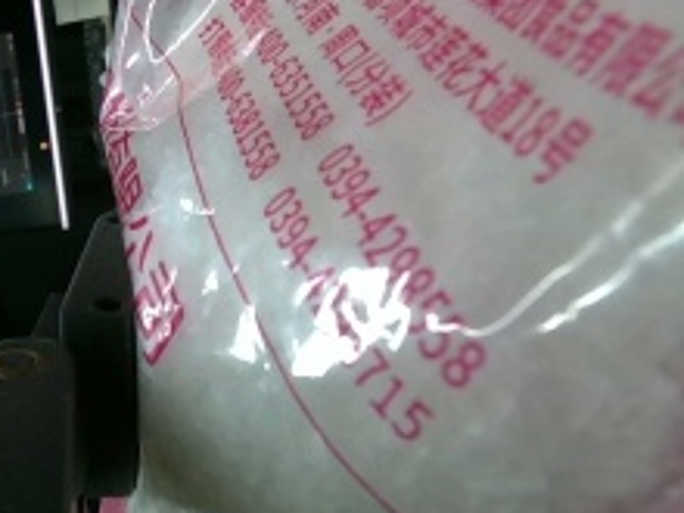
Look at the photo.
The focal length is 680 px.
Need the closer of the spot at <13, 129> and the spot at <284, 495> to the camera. spot at <284, 495>
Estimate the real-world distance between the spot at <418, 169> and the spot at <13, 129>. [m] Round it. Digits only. 1.63
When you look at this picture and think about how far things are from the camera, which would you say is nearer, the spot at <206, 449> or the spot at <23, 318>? spot at <206, 449>
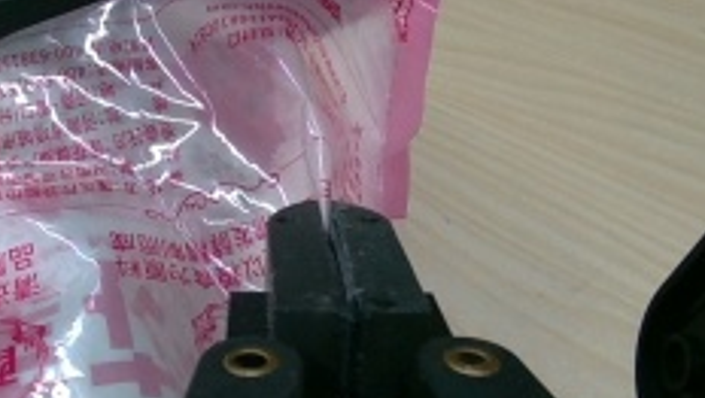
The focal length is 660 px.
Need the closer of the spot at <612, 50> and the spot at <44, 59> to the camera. spot at <44, 59>
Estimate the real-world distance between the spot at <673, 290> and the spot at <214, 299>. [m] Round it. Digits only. 0.08
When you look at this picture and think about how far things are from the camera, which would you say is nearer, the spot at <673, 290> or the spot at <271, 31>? spot at <673, 290>
